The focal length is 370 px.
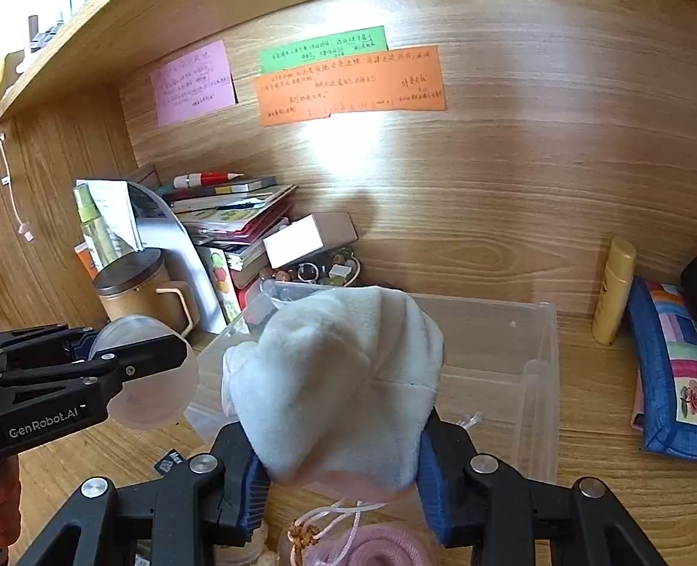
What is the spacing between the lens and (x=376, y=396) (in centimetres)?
9.6

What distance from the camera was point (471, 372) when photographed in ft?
1.010

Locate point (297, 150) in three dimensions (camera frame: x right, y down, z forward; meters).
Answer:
(-0.057, -0.149, 0.397)

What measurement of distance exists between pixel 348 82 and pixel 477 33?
13.6 centimetres

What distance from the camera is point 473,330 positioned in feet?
0.952

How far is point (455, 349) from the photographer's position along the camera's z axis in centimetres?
30.6

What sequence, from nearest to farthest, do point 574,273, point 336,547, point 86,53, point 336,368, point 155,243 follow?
point 336,368, point 336,547, point 86,53, point 574,273, point 155,243

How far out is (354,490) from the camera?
93mm

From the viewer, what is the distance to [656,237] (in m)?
0.270

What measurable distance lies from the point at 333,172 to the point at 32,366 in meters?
0.339

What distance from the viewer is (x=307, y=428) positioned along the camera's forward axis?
0.085 m

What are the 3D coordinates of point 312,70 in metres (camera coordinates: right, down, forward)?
(-0.035, -0.219, 0.336)

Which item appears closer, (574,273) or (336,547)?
(336,547)

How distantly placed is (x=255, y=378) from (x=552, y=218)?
33.0cm

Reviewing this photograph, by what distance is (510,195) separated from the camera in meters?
0.327

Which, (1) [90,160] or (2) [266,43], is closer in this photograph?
(2) [266,43]

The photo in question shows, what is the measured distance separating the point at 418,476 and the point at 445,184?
31.2 centimetres

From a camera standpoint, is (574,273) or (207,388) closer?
(207,388)

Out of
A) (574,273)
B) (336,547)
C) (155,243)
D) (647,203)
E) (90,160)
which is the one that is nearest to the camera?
(336,547)

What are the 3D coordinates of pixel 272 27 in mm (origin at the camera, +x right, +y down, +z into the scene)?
(-79, -274, 321)

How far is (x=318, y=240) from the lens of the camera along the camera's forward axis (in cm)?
35.5

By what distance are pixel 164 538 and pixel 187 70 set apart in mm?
495

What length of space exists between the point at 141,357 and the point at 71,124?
446 mm
